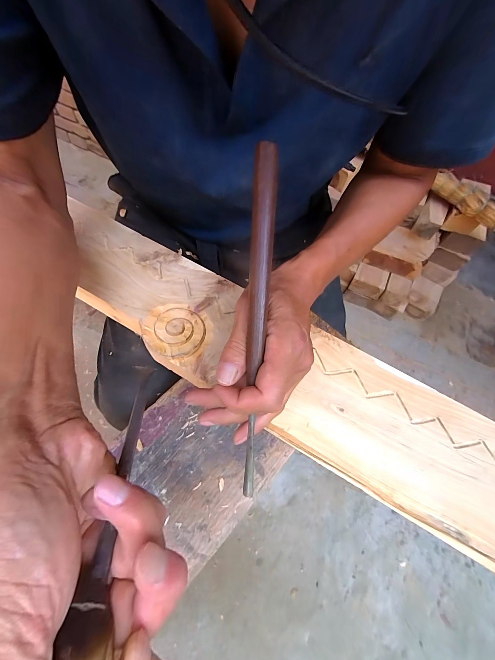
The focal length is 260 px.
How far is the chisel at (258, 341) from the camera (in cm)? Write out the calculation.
Opposite edges: (267, 142), (249, 496)
True size ≈ 26.4 cm
Size in pixels = sqrt((267 - 249)^2 + (496 - 142)^2) = 354 px
Distance from the camera = focal length * true size / size in pixels = 260 * 26.4 / 354 = 19.4 cm
